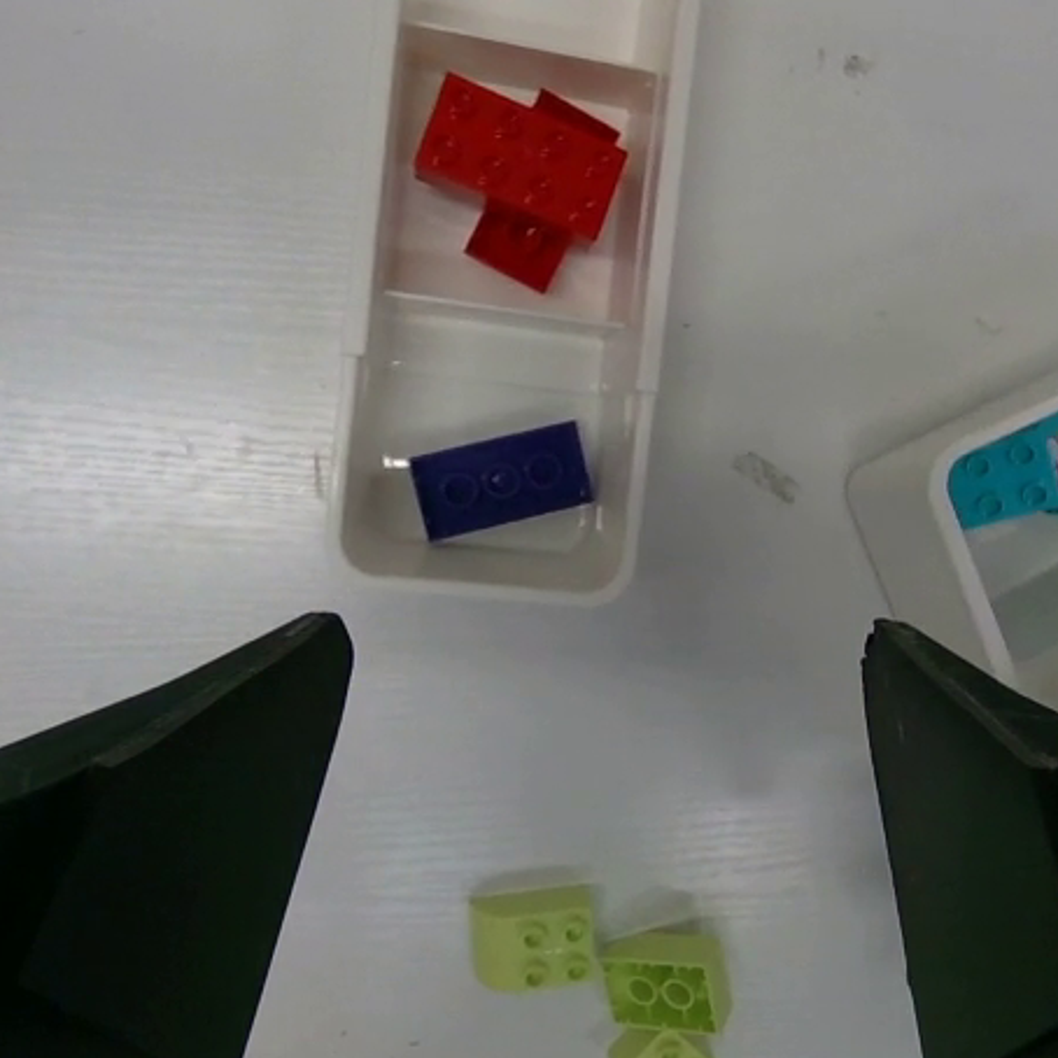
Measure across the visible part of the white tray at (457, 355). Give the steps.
Actual size: about 9.7 cm
Opposite edges: (358, 258), (668, 291)
Apparent size = sqrt((668 - 358)^2 + (291 - 258)^2) = 312 px
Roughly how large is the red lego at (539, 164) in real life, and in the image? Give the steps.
Actual size: about 6.2 cm
Opposite edges: (430, 123), (614, 192)
Apparent size = sqrt((614 - 430)^2 + (192 - 123)^2) = 197 px
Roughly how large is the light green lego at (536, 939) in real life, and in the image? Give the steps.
Actual size: about 4.7 cm
Opposite edges: (474, 944), (593, 935)
Apparent size = sqrt((593 - 474)^2 + (944 - 935)^2) = 119 px
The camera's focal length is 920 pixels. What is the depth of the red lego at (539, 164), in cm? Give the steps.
Depth = focal length * actual size / apparent size = 920 * 6.2 / 197 = 29.0 cm
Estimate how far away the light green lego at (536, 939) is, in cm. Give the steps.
Depth = focal length * actual size / apparent size = 920 * 4.7 / 119 = 36.3 cm
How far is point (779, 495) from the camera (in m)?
0.374
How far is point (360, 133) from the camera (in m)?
0.329
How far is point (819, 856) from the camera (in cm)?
39.5
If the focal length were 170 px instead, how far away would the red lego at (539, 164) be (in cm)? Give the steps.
Depth = focal length * actual size / apparent size = 170 * 6.2 / 197 = 5.4 cm
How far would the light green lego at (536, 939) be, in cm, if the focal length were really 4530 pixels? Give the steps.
Depth = focal length * actual size / apparent size = 4530 * 4.7 / 119 = 178.9 cm
